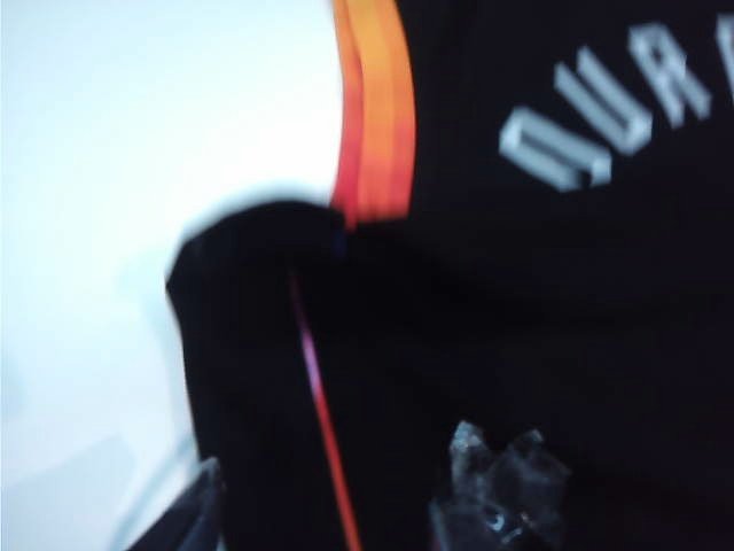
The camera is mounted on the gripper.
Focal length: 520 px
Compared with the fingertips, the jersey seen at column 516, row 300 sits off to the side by 5.4 centimetres to the right.
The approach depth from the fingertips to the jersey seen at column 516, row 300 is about 8.2 centimetres.
